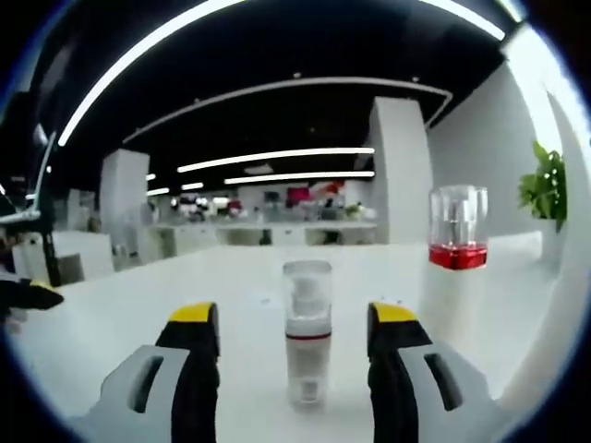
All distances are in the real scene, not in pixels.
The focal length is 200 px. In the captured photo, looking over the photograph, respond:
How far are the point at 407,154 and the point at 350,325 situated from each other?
2.650 m

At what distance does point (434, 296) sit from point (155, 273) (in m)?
0.602

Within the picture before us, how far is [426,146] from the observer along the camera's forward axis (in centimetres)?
213.5

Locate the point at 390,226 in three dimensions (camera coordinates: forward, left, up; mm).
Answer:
(2303, -1228, -77)

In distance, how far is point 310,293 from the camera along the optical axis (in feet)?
0.361

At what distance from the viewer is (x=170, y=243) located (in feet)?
9.588

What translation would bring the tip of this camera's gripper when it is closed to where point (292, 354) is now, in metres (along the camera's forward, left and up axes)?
(-0.024, 0.012, -0.030)

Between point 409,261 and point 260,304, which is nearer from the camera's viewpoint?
point 260,304

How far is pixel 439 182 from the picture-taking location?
9.267 feet

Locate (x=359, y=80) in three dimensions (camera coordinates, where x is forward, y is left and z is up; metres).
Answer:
(1.974, -0.853, 1.820)

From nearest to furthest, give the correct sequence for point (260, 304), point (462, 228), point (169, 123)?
point (462, 228)
point (260, 304)
point (169, 123)

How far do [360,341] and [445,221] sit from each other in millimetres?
175

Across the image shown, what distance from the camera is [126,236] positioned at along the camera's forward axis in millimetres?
3088

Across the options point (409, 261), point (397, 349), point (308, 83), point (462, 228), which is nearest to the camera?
point (397, 349)

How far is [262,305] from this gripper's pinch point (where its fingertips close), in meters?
0.213

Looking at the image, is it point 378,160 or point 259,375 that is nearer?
point 259,375

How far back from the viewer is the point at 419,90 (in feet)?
6.434

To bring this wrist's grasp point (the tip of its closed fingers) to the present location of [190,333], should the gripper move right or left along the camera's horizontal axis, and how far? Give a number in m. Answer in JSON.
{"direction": "left", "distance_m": 0.056}

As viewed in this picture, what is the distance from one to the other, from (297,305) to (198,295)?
309mm

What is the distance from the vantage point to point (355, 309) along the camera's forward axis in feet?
0.920

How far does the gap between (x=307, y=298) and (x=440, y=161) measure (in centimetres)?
381.2

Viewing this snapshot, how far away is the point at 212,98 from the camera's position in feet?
7.692

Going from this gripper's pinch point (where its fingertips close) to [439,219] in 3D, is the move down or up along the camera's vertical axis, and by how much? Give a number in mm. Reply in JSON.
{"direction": "up", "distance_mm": 56}

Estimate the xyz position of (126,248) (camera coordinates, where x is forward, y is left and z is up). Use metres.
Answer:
(3.041, 3.613, -0.607)

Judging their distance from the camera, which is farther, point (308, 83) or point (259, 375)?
point (308, 83)

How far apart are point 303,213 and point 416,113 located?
3.330 m

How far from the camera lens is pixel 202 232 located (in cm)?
252.5
